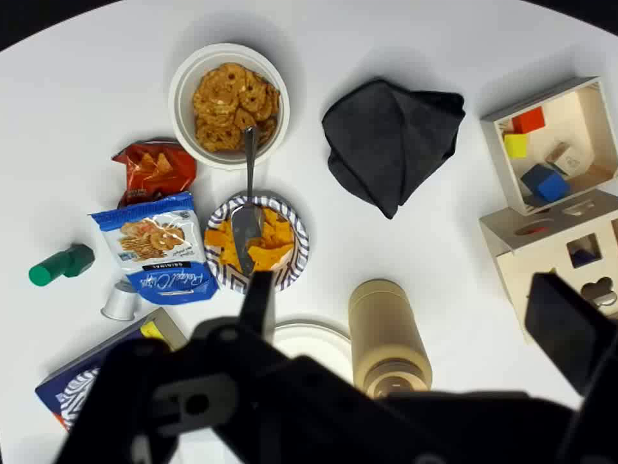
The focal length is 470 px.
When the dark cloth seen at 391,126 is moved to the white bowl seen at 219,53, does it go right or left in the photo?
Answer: Left
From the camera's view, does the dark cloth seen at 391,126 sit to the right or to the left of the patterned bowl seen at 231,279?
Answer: Right
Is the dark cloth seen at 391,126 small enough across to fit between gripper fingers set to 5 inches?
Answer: No
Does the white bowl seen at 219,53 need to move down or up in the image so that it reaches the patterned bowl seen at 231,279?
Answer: Down
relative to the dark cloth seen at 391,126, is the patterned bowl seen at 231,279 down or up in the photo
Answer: Down
